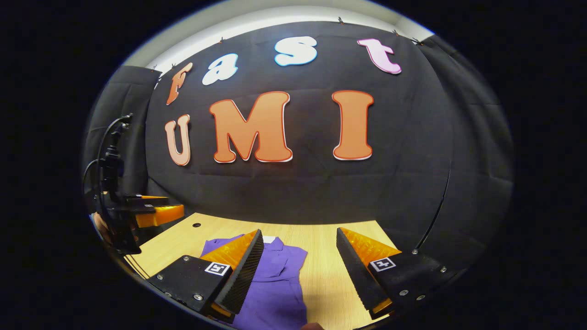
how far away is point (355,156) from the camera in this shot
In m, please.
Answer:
0.548 m
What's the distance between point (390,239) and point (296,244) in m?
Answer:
0.591 m
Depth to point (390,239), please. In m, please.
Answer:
0.657 m
